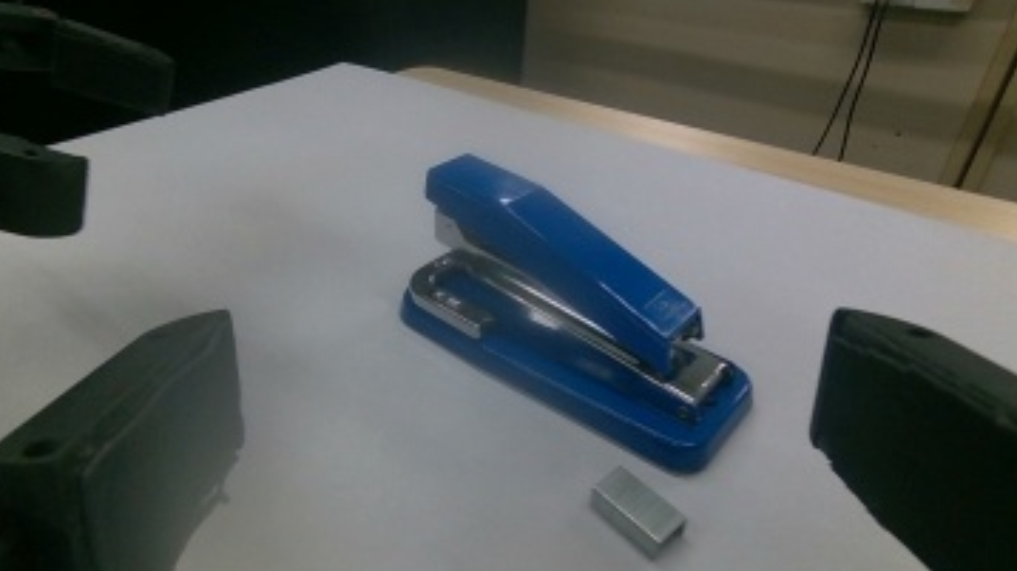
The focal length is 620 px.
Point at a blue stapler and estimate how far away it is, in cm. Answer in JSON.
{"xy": [535, 299], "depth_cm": 22.3}
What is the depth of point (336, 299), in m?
0.270
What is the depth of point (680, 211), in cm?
32.5
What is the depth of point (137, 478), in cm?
6.5
